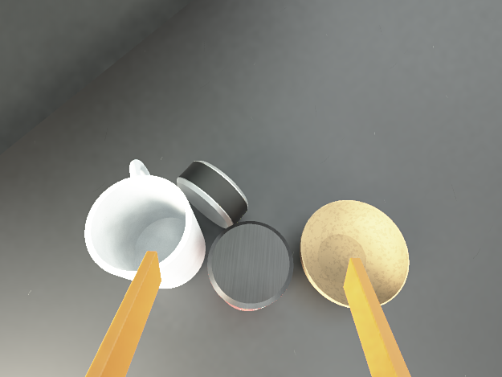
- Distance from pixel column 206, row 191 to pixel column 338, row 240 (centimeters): 17.9 centimetres
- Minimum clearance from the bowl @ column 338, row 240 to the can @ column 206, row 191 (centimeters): 6.6 centimetres
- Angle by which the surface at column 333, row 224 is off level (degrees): 39°
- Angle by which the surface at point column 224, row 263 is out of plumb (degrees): 90°
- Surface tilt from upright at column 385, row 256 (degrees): 42°
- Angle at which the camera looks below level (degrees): 67°
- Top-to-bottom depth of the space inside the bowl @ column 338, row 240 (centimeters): 4.4 centimetres
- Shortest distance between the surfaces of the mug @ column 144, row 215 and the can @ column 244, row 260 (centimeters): 1.9 centimetres
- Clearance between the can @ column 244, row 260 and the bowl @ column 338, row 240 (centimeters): 2.1 centimetres
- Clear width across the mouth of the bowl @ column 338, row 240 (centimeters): 11.3 centimetres
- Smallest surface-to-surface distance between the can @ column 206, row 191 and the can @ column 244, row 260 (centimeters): 1.6 centimetres
